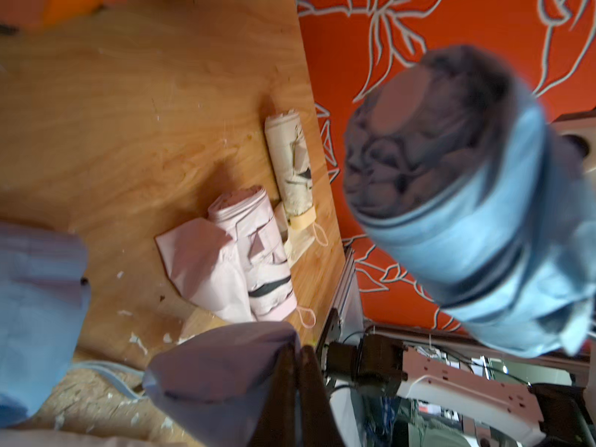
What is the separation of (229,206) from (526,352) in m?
0.219

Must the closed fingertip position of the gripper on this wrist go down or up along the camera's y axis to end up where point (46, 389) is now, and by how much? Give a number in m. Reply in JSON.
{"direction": "down", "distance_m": 0.024}

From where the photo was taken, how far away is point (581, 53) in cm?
40.8

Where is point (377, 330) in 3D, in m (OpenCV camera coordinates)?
(0.262, 0.330, 0.836)

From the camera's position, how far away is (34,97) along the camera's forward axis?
0.463 ft

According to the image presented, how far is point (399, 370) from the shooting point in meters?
0.431

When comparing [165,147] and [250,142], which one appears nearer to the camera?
[165,147]

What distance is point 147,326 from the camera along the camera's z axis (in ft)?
0.646

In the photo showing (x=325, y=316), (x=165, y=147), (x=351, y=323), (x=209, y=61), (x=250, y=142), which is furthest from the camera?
(x=351, y=323)

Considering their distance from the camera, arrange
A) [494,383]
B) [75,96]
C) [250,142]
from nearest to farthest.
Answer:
[75,96]
[250,142]
[494,383]

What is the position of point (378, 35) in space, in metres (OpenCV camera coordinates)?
(0.165, -0.363, 0.505)

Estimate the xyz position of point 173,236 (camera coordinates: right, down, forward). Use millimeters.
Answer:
(-107, 10, 216)

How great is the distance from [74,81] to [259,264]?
195mm

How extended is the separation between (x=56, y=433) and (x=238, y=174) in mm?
237

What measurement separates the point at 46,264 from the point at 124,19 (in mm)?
178

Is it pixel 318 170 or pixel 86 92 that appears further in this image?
pixel 318 170

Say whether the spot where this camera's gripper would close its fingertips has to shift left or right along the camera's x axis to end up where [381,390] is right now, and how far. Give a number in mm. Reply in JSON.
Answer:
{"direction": "right", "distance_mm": 144}

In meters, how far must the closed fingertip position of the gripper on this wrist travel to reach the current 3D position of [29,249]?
0.126

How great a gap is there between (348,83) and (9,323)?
2.026ft

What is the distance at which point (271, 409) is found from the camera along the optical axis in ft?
0.217

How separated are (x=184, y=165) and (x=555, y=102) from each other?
2.063ft

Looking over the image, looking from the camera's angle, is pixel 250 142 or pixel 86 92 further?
pixel 250 142

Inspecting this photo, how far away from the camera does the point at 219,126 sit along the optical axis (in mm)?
274

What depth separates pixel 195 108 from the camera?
0.802 feet

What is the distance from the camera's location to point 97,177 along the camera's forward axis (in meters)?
0.169

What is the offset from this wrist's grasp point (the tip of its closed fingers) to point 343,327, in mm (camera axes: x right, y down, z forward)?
(115, 197, 542)

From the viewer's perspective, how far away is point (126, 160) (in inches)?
7.30
